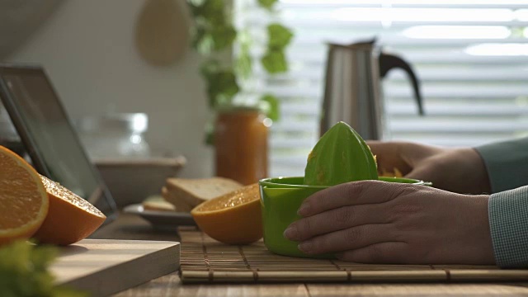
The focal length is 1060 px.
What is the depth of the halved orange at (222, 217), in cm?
91.3
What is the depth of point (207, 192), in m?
1.132
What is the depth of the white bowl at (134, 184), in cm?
139.9
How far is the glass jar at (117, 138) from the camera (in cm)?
152.6
